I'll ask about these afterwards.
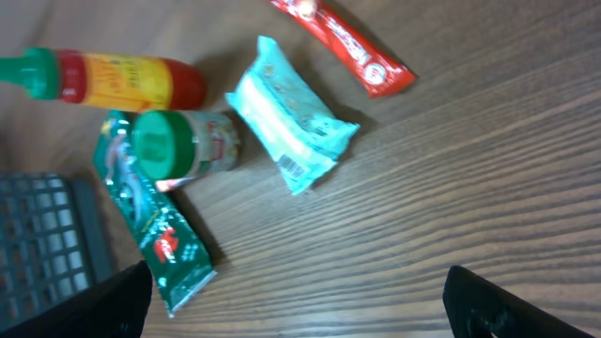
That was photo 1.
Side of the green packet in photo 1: left.
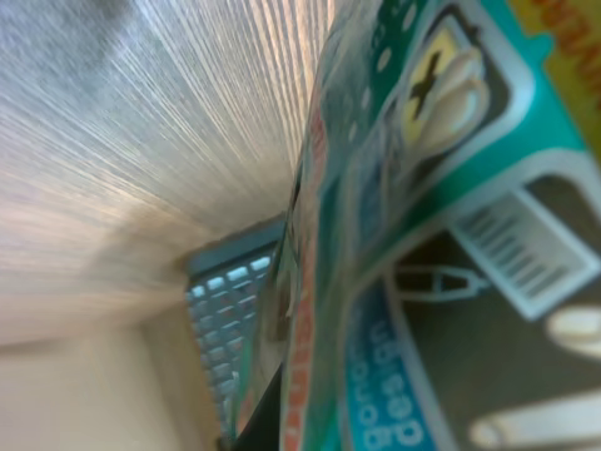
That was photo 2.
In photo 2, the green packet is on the right.
